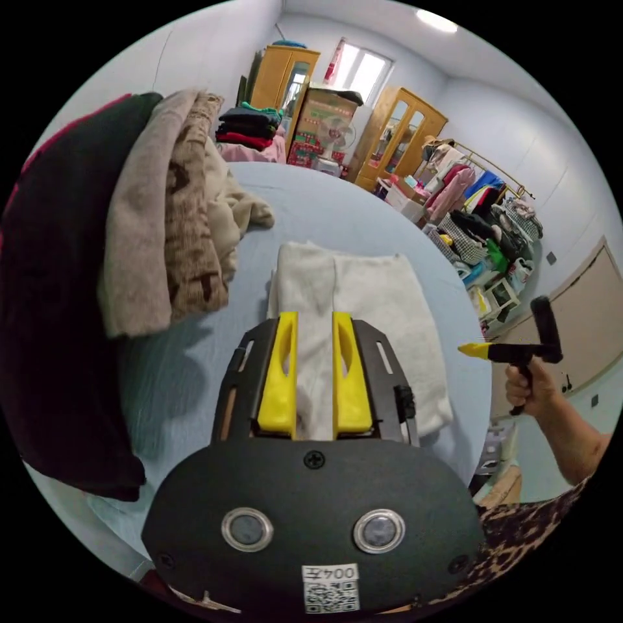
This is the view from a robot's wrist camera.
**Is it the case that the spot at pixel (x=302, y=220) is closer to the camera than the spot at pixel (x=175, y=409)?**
no

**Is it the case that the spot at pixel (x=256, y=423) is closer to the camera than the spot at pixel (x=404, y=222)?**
yes

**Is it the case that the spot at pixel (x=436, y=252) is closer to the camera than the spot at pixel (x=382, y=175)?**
yes

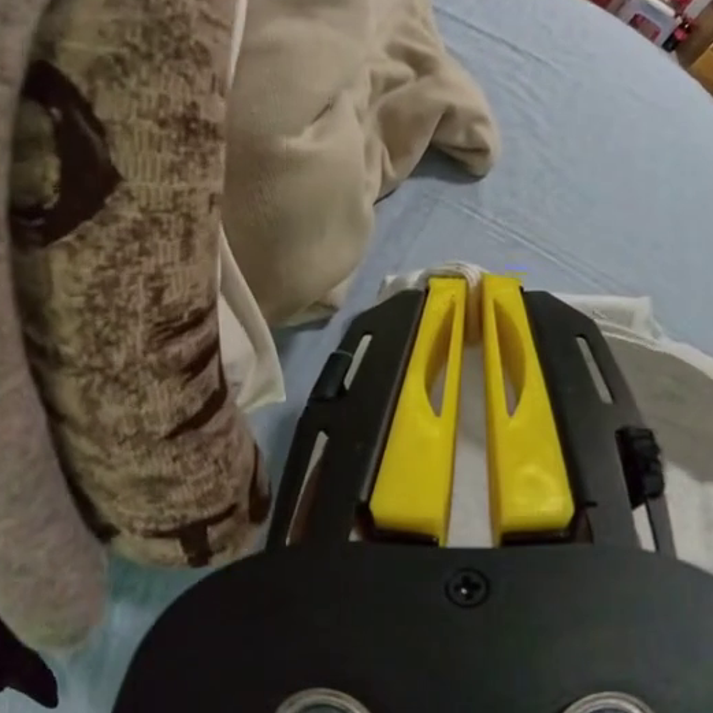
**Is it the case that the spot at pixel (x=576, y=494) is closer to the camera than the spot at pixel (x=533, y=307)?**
yes

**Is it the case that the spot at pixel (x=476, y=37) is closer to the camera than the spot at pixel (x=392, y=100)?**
no

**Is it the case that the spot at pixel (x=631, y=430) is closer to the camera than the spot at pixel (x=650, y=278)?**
yes

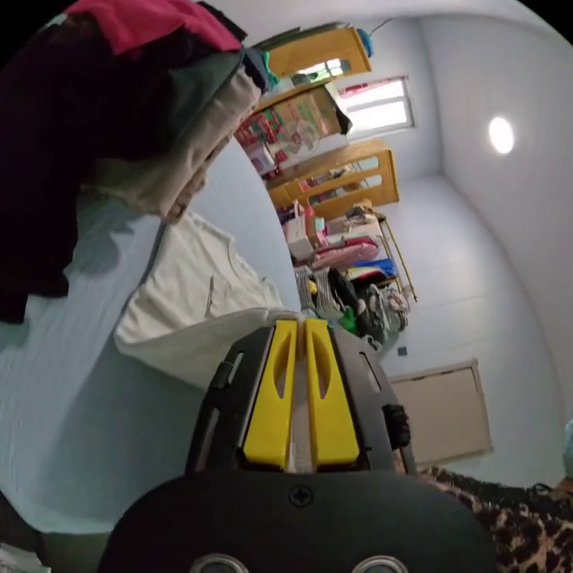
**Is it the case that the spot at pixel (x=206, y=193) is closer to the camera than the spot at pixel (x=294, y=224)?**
yes

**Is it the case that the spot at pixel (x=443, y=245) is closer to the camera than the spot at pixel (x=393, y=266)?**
no

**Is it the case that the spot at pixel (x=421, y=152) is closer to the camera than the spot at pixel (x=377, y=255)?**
no

